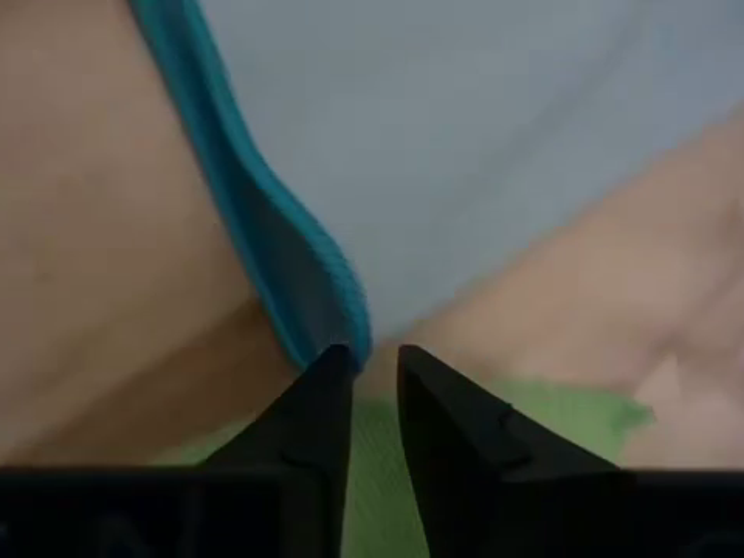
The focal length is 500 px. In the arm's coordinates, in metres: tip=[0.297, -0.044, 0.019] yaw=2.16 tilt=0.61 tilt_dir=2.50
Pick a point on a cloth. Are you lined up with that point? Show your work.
Cloth: at (594, 417)
Going straight down, the gripper lands at: (311, 342)
Gap right in the picture: about 0.134 m
Gap up in the picture: about -0.053 m
Picture right, in the arm's axes = (cos(yaw), sin(yaw)) = (cos(2.16), sin(2.16)) = (-0.556, 0.831)
Picture up, in the arm's axes = (-sin(yaw), cos(yaw)) = (-0.831, -0.556)
Move = gap right * picture right + gap up * picture up = 0.134 * (-0.556, 0.831) + (-0.053) * (-0.831, -0.556) = (-0.030, 0.141) m
Target = tip + move = (0.297, -0.044) + (-0.030, 0.141) = (0.267, 0.097) m
Distance to move = sqrt((-0.030)^2 + 0.141^2) = 0.144 m
Lined up (within 0.02 m)? 0.144 >= 0.02, so no
